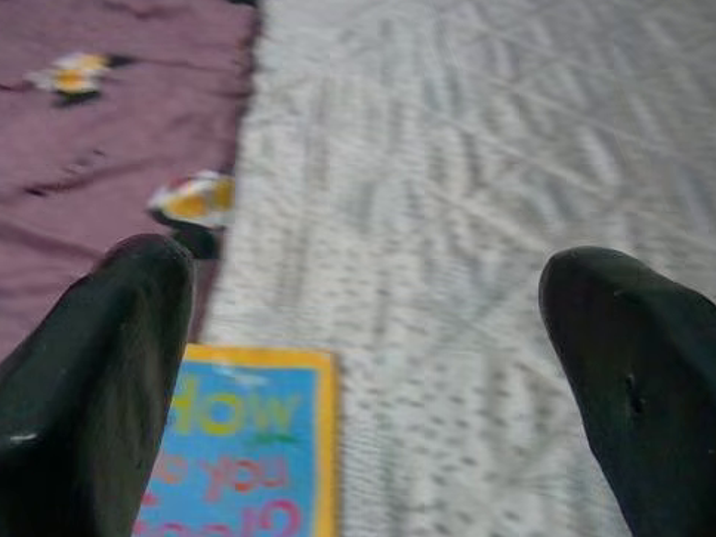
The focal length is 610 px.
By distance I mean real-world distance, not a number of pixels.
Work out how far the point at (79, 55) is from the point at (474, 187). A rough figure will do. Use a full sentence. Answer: The straight-line distance between the point at (79, 55) and the point at (474, 187) is 56 centimetres.
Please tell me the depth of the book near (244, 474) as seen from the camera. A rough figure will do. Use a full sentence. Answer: Along the camera's viewing axis, the book near (244, 474) is 38 centimetres out.
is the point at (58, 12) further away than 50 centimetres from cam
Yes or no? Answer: yes
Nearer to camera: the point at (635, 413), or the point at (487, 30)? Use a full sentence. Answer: In the comparison between the point at (635, 413) and the point at (487, 30), the closer to the camera is the point at (635, 413).
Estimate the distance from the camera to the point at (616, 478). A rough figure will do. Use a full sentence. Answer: Seen from the camera, the point at (616, 478) lies at a depth of 8 centimetres.
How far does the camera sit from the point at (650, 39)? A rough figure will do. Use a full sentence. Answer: From the lens, the point at (650, 39) is about 74 centimetres away.
